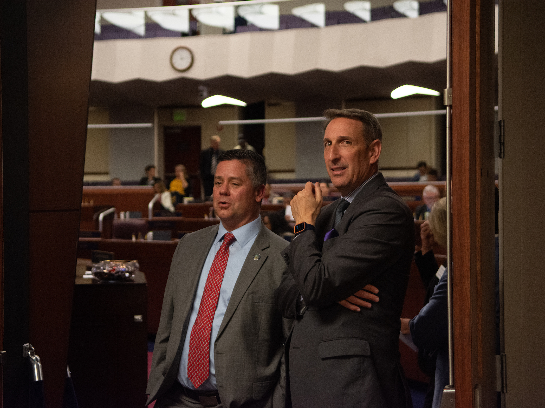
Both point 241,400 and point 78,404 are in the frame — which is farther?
point 78,404

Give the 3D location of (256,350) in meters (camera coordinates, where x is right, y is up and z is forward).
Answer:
(-0.05, -0.45, 1.72)

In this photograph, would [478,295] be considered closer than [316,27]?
Yes

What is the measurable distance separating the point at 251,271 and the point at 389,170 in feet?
40.7

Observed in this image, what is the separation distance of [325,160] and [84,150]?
3.07 ft

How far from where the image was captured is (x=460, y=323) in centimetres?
133

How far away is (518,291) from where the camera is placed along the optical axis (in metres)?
1.65

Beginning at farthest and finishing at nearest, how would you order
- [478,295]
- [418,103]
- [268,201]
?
[418,103], [268,201], [478,295]

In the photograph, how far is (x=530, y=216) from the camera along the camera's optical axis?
5.44 feet

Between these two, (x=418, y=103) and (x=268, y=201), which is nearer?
(x=268, y=201)

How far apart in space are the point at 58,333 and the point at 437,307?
4.38 ft

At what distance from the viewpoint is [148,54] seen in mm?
12383

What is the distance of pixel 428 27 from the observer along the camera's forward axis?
1034cm

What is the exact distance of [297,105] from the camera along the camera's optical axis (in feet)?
46.9

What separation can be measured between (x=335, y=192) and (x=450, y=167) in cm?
920

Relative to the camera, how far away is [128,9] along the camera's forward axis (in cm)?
1220

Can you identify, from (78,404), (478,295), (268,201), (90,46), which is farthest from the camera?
(268,201)

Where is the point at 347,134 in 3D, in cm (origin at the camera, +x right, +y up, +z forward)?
(21, 20, 159)

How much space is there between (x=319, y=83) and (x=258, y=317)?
1132cm

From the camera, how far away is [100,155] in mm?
15417

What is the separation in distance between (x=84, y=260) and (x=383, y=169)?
10756mm

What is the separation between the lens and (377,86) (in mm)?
12510

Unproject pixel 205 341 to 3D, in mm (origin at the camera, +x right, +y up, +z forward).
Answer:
(-214, -437, 1747)
